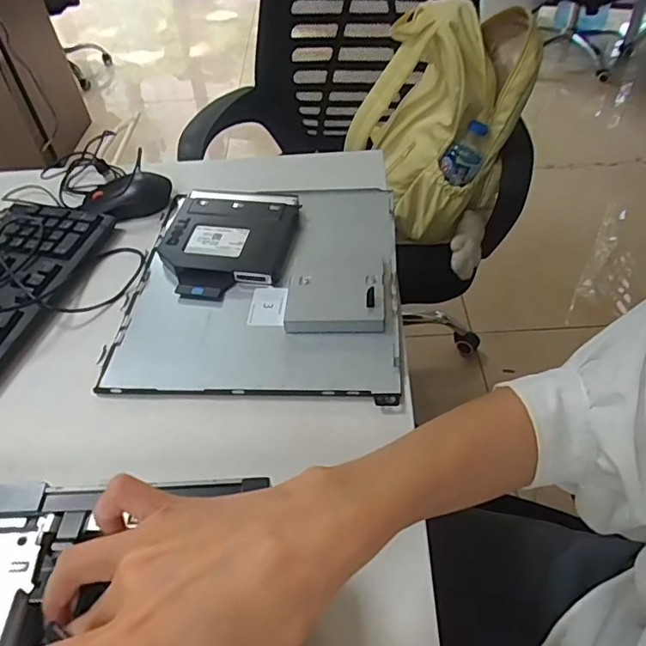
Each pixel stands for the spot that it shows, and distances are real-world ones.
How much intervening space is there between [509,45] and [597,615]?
820 millimetres

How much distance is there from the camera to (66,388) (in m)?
0.476

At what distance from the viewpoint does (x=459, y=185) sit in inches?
34.08

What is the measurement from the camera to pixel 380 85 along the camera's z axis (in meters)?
0.871

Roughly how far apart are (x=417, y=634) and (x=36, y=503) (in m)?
0.239

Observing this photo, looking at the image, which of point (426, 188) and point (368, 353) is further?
point (426, 188)

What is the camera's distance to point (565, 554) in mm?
580

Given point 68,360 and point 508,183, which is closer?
point 68,360

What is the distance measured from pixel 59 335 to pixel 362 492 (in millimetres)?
385

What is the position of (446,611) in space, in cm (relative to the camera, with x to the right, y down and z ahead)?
(13.5, 31.5, 58.5)

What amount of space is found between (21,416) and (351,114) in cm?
95.9

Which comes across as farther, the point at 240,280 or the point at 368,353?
the point at 240,280

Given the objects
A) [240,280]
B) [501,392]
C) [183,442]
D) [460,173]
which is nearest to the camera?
[501,392]

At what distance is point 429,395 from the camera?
1.294 metres

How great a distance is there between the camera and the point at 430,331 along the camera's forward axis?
4.618ft

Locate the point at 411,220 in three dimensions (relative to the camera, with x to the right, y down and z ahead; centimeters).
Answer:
(15.6, -18.0, 93.6)

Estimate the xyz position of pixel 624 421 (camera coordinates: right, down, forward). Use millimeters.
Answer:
(175, 57, 310)

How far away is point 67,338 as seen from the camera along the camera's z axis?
20.34 inches

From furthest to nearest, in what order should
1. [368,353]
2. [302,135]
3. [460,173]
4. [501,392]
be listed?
[302,135] → [460,173] → [368,353] → [501,392]

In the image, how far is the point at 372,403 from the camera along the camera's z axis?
0.438 metres

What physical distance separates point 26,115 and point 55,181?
173.3 cm

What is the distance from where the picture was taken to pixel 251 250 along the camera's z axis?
0.564 m

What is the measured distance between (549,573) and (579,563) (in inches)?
1.31
